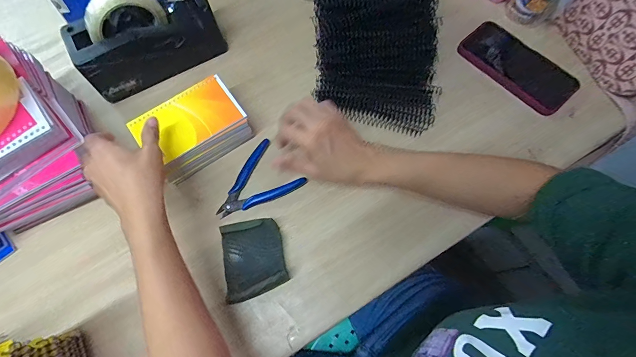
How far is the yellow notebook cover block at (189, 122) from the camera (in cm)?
47.3
